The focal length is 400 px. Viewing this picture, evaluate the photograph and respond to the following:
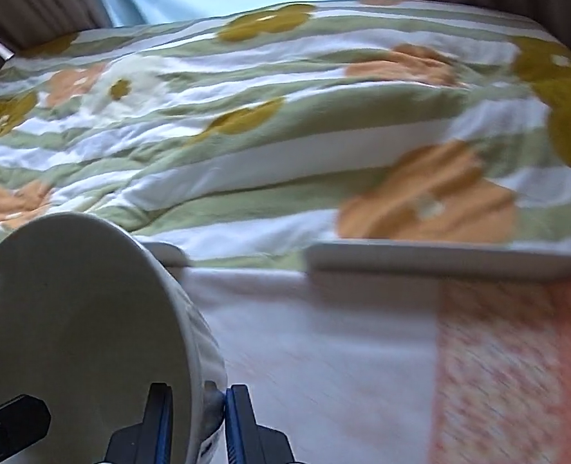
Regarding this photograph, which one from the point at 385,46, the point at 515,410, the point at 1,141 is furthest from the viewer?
the point at 1,141

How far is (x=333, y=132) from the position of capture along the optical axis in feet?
1.953

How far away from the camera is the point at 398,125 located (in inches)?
23.34

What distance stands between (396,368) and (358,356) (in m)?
0.030

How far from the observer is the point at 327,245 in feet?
0.967

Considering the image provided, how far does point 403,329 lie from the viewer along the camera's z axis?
276 millimetres

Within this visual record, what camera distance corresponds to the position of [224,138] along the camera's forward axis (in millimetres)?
628

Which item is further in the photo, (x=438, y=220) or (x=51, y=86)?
(x=51, y=86)

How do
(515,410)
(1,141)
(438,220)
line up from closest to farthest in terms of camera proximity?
1. (515,410)
2. (438,220)
3. (1,141)

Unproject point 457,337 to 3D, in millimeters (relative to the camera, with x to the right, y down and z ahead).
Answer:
(129, 70, 264)

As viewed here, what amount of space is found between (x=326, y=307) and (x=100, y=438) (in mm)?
201

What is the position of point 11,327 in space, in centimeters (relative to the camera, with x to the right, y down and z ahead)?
(-10.3, 3.4, 12.1)

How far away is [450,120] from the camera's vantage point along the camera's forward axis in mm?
597

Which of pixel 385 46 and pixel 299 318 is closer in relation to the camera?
pixel 299 318

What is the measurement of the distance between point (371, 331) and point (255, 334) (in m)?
0.089

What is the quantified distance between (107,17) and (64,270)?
1.536m

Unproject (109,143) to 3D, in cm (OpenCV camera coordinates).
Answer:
(-38.8, -21.5, 82.7)

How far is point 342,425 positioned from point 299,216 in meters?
0.379

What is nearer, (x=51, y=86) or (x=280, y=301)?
(x=280, y=301)

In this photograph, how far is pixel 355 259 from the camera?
298 mm

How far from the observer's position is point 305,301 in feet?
0.994

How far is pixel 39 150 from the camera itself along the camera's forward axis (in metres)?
0.879

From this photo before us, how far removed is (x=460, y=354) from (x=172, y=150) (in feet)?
2.114
